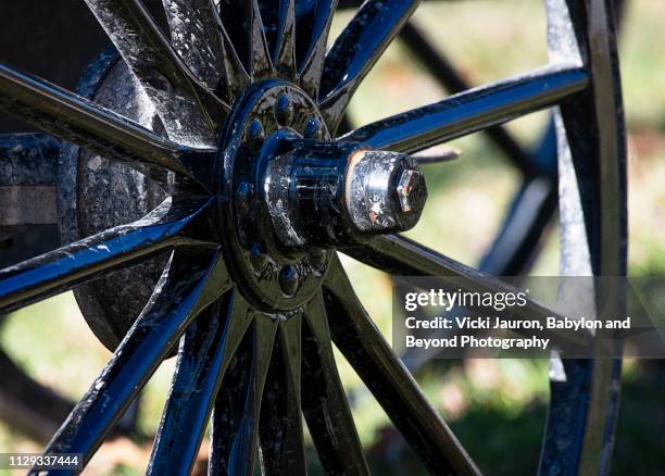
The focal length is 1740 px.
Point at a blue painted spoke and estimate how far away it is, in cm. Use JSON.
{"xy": [473, 111], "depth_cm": 136.4}
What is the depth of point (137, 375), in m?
1.122
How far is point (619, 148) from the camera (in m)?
1.515
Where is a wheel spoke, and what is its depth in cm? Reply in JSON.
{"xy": [454, 278], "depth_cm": 136.6}
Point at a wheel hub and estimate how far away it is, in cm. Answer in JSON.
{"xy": [249, 191], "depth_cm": 116.8}
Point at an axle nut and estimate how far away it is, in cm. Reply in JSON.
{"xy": [384, 191], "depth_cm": 116.3}
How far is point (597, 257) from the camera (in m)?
1.520
